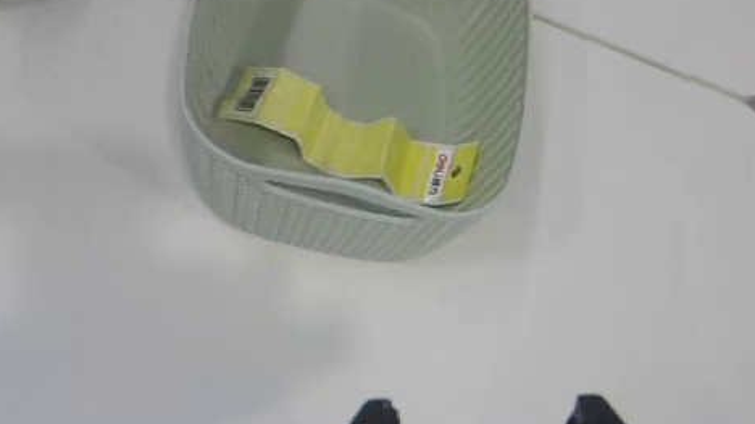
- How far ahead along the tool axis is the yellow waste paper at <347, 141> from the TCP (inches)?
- 12.8 in
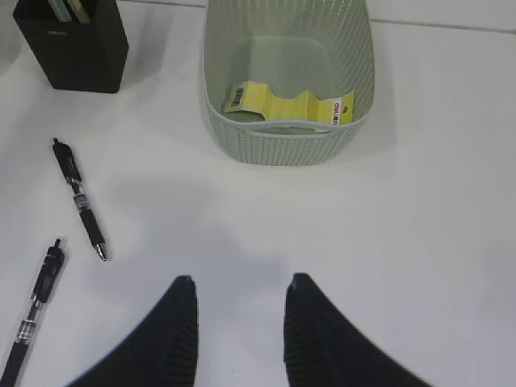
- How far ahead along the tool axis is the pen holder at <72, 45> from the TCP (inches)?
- 13.8 in
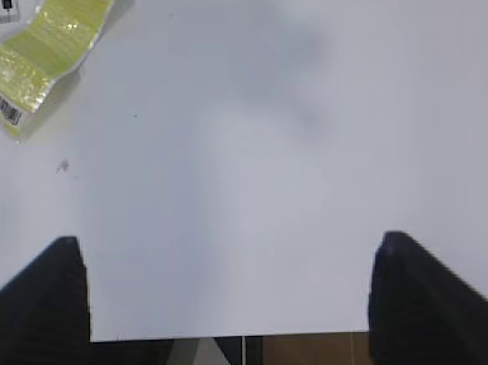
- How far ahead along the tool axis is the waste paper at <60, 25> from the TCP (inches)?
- 9.4 in
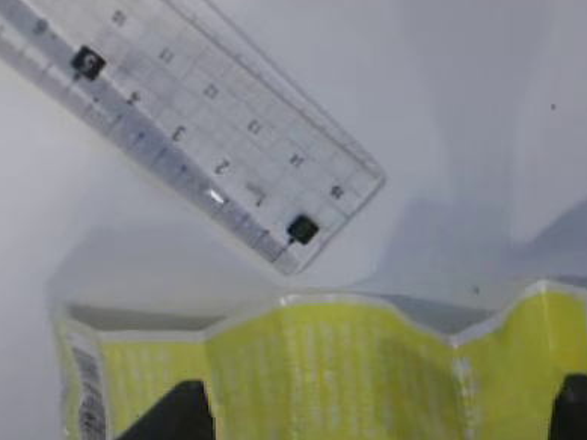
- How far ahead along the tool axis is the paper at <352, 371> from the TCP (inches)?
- 1.2 in
